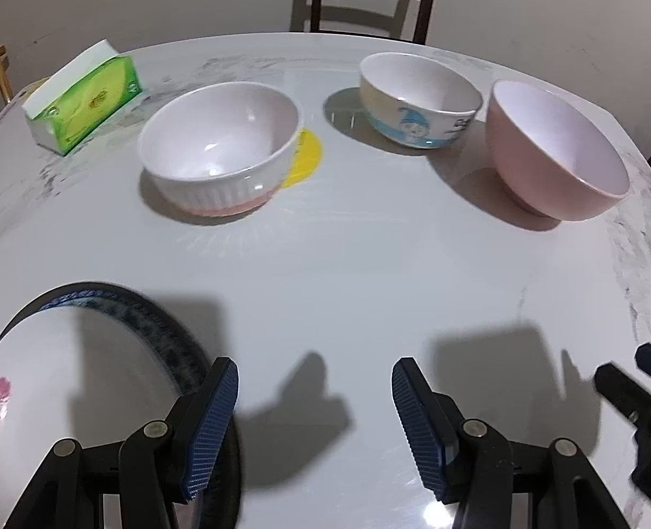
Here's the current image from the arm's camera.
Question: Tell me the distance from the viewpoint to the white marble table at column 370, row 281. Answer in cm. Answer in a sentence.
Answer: From where the picture was taken, the white marble table at column 370, row 281 is about 21.5cm away.

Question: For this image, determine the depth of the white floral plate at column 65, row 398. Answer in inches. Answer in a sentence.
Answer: Measured from the camera, the white floral plate at column 65, row 398 is 5.8in away.

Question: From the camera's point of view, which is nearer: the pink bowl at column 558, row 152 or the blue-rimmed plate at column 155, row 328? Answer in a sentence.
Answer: Of the pink bowl at column 558, row 152 and the blue-rimmed plate at column 155, row 328, the lower depth value goes to the blue-rimmed plate.

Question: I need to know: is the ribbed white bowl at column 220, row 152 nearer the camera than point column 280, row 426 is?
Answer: No.

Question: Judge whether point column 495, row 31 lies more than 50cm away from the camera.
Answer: Yes.

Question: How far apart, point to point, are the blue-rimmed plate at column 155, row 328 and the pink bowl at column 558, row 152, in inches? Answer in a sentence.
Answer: The actual distance between the blue-rimmed plate at column 155, row 328 and the pink bowl at column 558, row 152 is close to 15.5in.

